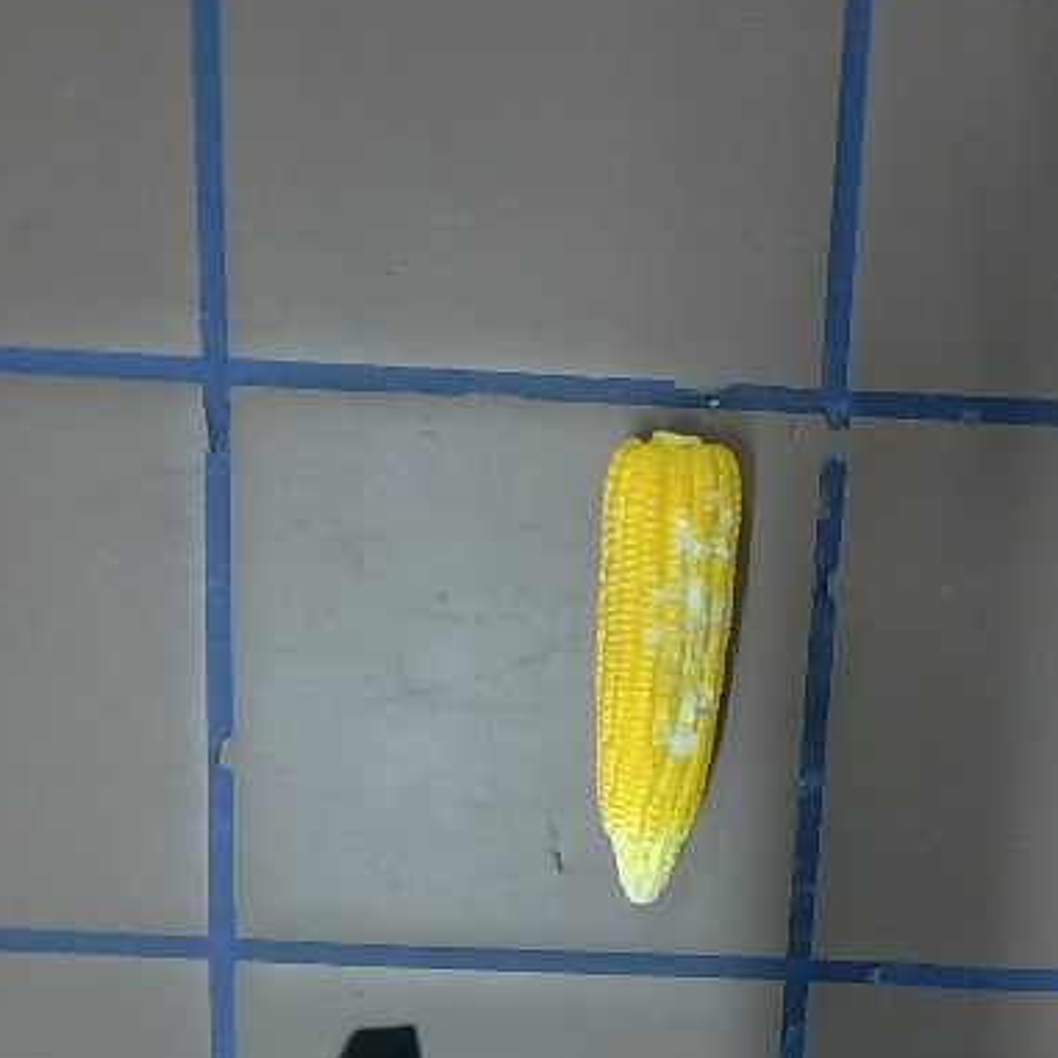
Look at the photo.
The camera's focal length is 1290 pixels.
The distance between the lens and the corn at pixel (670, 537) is 0.463 m.
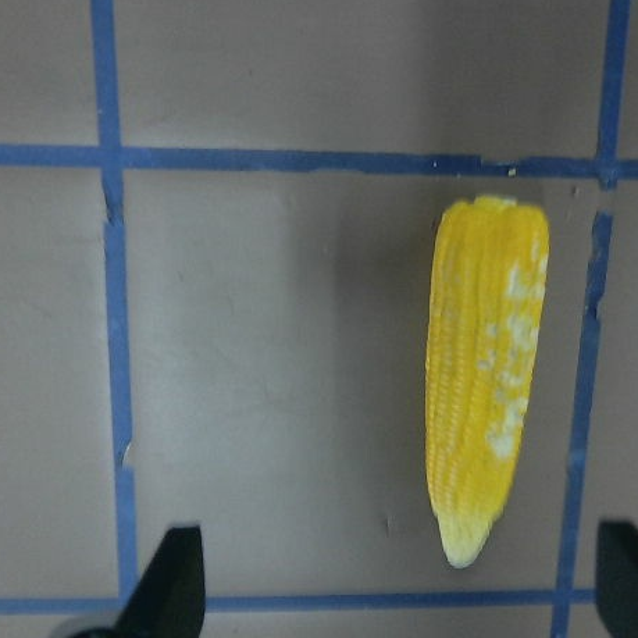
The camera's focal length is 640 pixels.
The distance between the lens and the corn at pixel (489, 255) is 0.278 m.
